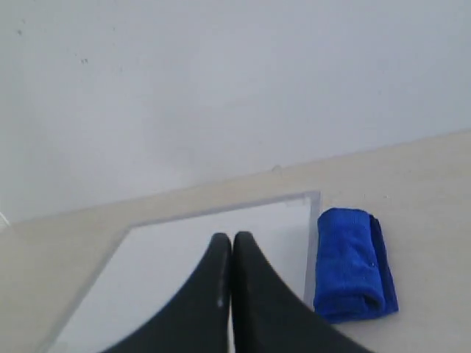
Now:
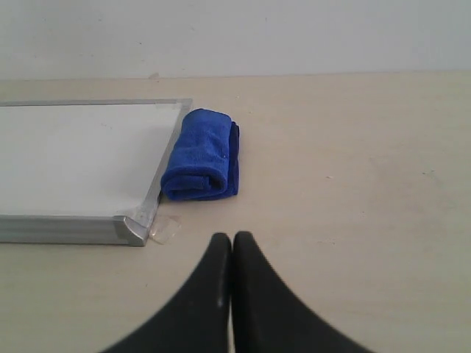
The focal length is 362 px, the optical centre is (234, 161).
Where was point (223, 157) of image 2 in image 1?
[372, 266]
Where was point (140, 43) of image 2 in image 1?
[259, 143]
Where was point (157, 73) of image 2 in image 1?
[278, 166]
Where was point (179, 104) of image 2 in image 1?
[309, 199]
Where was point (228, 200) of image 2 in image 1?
[389, 318]
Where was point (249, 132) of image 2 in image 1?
[390, 224]
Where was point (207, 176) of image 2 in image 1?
[362, 296]
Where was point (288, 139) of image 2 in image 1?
[439, 228]
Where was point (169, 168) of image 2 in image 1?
[319, 290]
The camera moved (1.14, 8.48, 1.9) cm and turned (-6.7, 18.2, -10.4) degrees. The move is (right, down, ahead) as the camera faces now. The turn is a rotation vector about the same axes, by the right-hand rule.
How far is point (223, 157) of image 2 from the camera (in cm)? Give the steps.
Same point in image 1: (372, 266)
Lens distortion: small
With the camera's turn undone = (372, 266) rotated by (6.7, -18.2, 10.4) degrees = (234, 228)
Parallax in y = 228 − 157 = 71 px
Pixels from centre = 228 − 161 = 67 px
Depth = (focal length × move down − pixels from centre × move ahead) / parallax = (362 × 8.48 − 67 × 1.9) / 71 = (3069.76 − 127.3) / 71 = 2942.46 / 71 = 41.4 cm
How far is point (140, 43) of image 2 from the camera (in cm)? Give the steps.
Same point in image 1: (259, 143)
Lens distortion: small
With the camera's turn undone = (259, 143) rotated by (6.7, -18.2, 10.4) degrees = (149, 93)
Parallax in y = 93 − 43 = 50 px
Pixels from centre = 93 − 161 = -68 px
Depth = (focal length × move down − pixels from centre × move ahead) / parallax = (362 × 8.48 − (-68) × 1.9) / 50 = (3069.76 − (-129.2)) / 50 = 3198.96 / 50 = 64.0 cm
